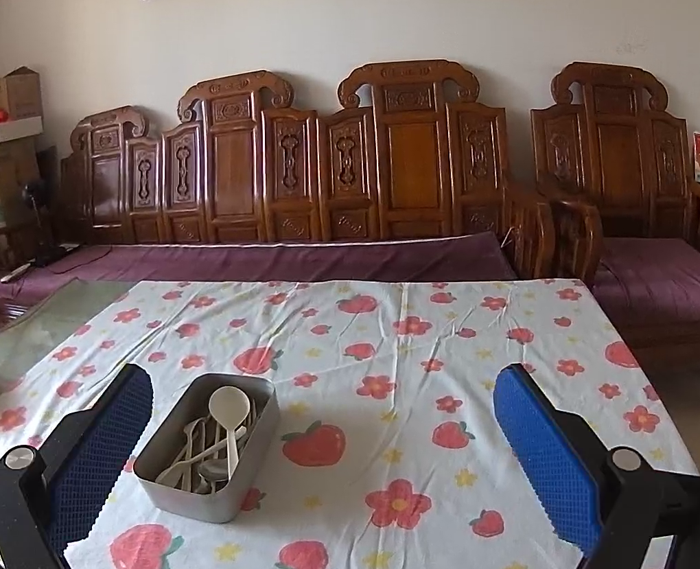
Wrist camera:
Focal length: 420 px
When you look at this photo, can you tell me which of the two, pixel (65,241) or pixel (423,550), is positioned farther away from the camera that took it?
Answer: That would be pixel (65,241).
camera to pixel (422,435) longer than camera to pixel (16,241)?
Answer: no
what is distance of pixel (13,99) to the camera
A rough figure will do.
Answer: Around 1.5 metres.
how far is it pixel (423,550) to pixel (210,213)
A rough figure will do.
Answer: roughly 1.6 metres
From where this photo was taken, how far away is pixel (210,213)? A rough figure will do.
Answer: It's about 1.7 metres away.
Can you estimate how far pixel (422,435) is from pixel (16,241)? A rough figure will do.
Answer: The distance is about 2.0 metres.
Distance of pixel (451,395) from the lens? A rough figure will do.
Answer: About 0.6 metres.
